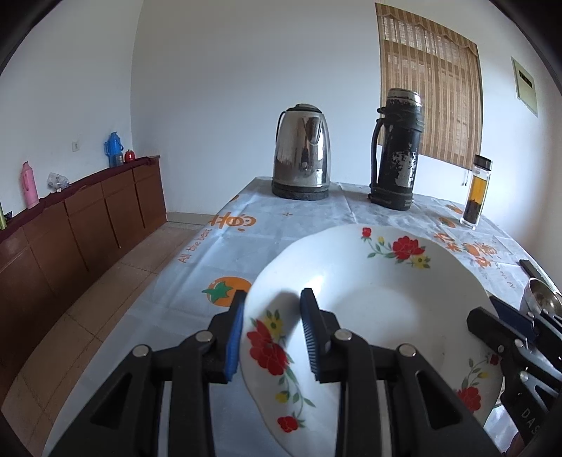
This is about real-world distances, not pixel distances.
Prompt: Can you measure the point at 445,148 to the point at 321,104?
Response: About 4.0 feet.

Prompt: How far is the point at 125,199 away from the point at 200,124?
Response: About 3.2 feet.

Prompt: In terms of distance to the camera, which is greater: the point at 125,199 or the point at 409,194?
Response: The point at 125,199.

Prompt: Let me check the distance from the point at 372,105 to the point at 189,108.
Response: About 5.4 feet.

Prompt: Quick one: the point at 189,108 nearer the lens than the point at 372,105?
Response: No.

Prompt: Is it the point at 200,124 or the point at 321,104 that's closer to the camera?
Response: The point at 321,104.

Prompt: How far off is the point at 445,148 from whoever took this picture?
Response: About 4.5 feet.

